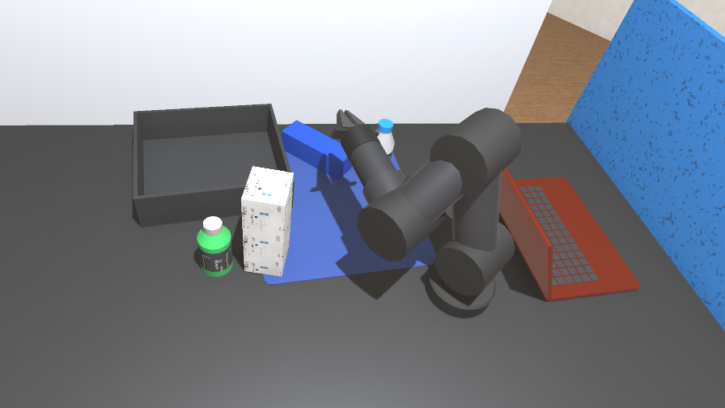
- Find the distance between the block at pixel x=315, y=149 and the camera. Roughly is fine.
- 105 centimetres.
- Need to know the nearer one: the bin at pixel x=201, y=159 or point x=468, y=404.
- Point x=468, y=404.
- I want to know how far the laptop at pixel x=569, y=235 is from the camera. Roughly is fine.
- 104 centimetres.
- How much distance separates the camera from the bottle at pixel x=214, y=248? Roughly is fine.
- 80 centimetres.
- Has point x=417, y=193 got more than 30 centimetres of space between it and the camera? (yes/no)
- Yes.
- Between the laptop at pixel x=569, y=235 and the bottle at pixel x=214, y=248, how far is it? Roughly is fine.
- 73 centimetres.
